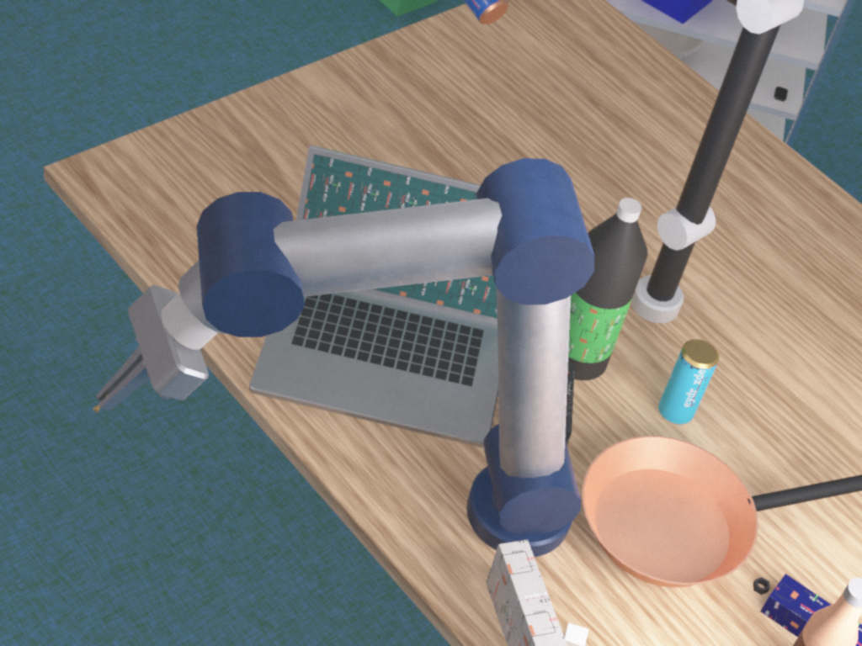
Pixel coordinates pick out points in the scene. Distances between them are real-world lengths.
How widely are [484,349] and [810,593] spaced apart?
22.40 inches

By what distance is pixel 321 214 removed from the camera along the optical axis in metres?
2.216

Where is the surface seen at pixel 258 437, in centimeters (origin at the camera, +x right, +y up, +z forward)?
(-33.6, -22.4, 300.9)

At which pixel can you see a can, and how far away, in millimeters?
(688, 381), 2133 millimeters

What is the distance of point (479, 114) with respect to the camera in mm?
2598

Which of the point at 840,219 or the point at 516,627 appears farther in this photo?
the point at 840,219

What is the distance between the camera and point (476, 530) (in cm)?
201.7

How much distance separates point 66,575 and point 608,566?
1144mm

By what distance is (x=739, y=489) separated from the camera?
2.094 m

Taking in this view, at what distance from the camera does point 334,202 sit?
2.204 m

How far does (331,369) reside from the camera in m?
2.161

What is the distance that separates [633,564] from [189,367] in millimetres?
696

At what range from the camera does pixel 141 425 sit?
2986mm

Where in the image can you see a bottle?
(606,290)

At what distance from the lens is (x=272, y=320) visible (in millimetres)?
1641

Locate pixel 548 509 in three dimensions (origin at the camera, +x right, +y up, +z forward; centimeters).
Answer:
(14.9, -23.6, 195.1)

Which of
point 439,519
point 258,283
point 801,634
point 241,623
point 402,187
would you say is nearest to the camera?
point 258,283

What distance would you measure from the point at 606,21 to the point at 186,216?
0.938 meters

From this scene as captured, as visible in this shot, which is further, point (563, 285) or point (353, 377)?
point (353, 377)
